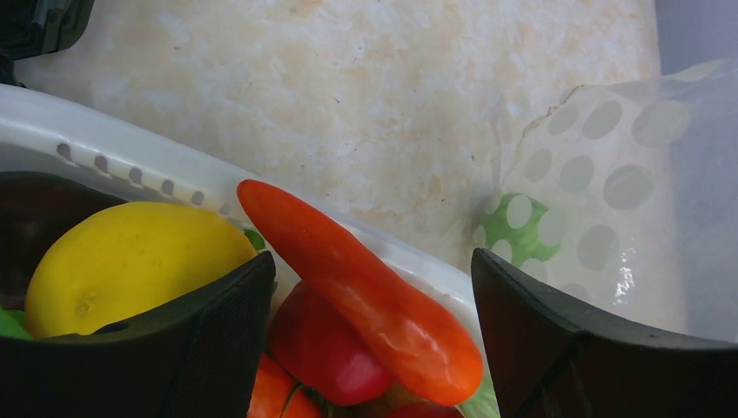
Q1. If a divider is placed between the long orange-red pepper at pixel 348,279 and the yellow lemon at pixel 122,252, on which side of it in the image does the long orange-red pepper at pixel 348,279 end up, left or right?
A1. right

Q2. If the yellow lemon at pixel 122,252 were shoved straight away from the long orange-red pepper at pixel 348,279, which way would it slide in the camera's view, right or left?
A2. left

